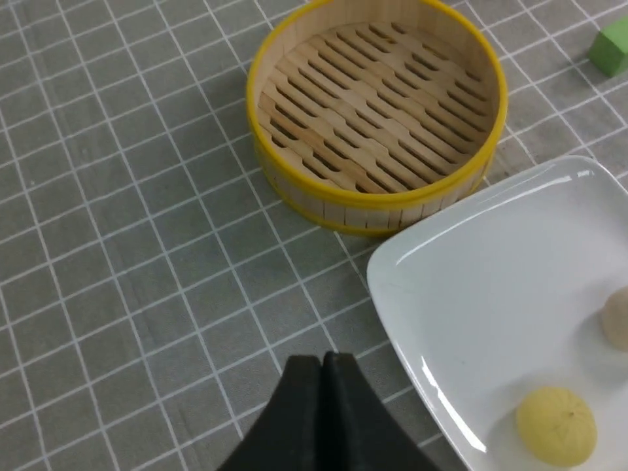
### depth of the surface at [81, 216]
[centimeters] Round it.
55 cm

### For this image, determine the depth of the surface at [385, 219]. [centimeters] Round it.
49 cm

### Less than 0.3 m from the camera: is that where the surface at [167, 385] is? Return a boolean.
false

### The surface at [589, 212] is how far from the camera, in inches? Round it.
20 in

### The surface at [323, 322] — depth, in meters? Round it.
0.50 m

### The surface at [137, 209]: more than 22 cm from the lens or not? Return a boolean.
true

